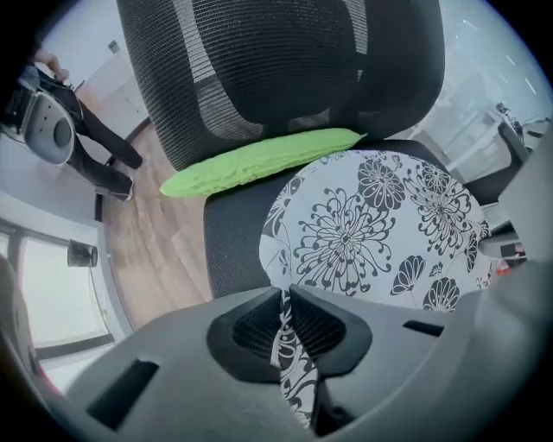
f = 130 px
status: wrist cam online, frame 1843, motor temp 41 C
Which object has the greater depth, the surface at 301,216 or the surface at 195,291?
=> the surface at 195,291
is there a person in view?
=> Yes, at the left.
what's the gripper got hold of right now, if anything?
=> It's pinching part of a white fabric with a black floral print.
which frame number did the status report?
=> Frame 1843
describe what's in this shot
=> A wrist-camera view of a gripper pinching black-and-white floral fabric on a black mesh office chair, with a green item by the backrest and a person standing off to the left.
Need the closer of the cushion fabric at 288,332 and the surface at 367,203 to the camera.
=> the cushion fabric at 288,332
